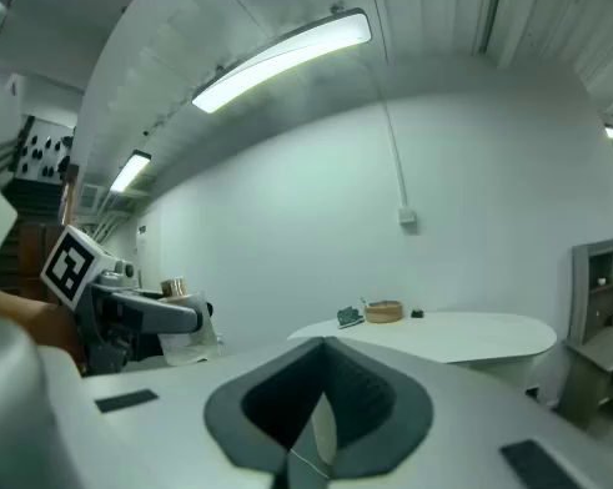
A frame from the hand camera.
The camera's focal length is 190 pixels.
> which one closer to camera, the table near (467, 332) or the point at (418, 317)?
table near (467, 332)
> which one closer to camera, the point at (290, 74) or the point at (471, 106)?
point at (471, 106)
> which one closer to camera, the point at (402, 165) or the point at (237, 222)?
point at (402, 165)
> which one closer to camera, the point at (372, 328) or the point at (149, 242)?
point at (372, 328)
> Please estimate how far the point at (237, 222) lies from the point at (402, 165). (Unit: millimeters) Digits only.
1386
> dist the table near (467, 332) to the point at (418, 317) in millimeters? Digits only.
302
